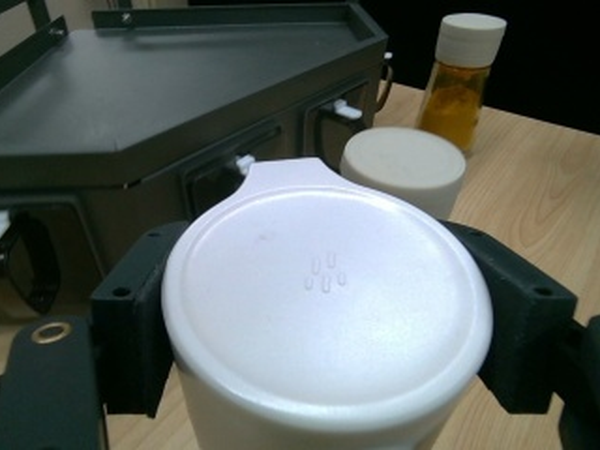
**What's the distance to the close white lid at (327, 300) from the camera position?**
2.8 inches.

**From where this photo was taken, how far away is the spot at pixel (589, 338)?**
2.6 inches.

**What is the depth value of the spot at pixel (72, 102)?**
12.1 inches.

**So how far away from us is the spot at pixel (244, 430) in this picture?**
2.4 inches.

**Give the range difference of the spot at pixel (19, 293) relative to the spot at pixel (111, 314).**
6.3 inches.

